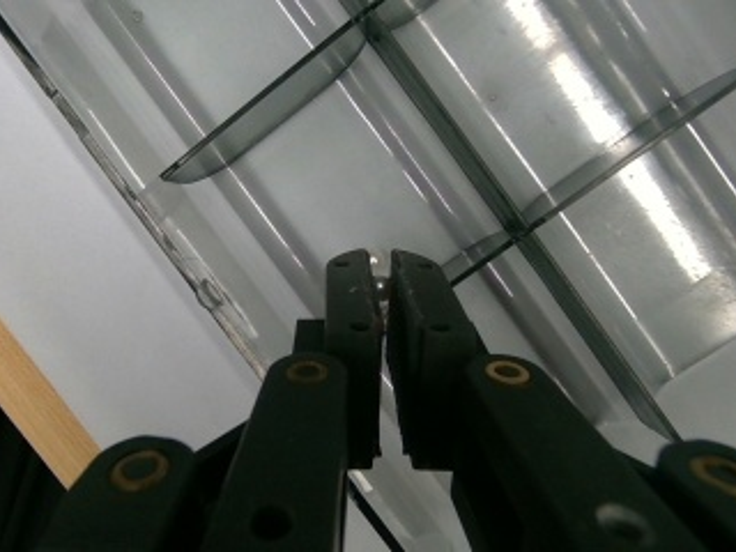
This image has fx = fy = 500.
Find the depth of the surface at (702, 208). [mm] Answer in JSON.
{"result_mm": 135}

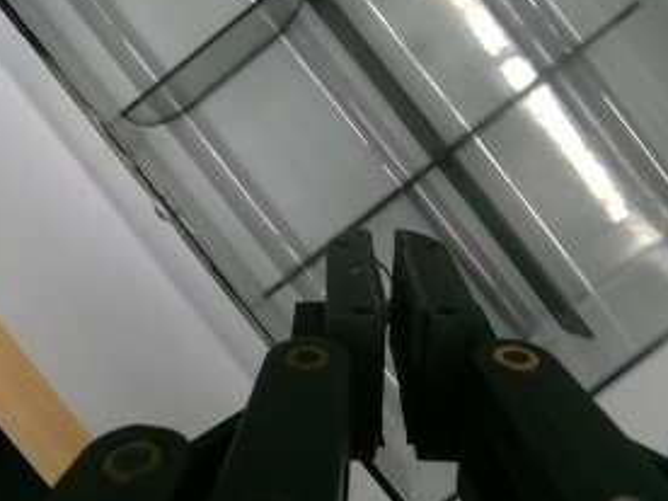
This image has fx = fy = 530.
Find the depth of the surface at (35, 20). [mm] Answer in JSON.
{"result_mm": 157}

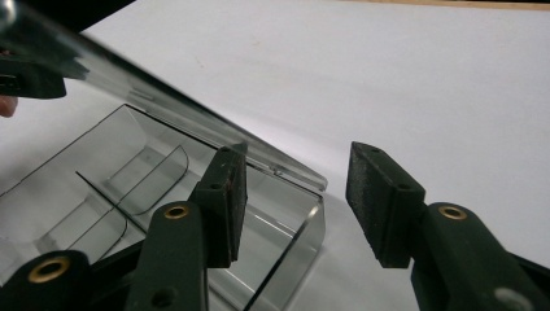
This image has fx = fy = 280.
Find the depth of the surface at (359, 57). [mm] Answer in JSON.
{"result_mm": 275}

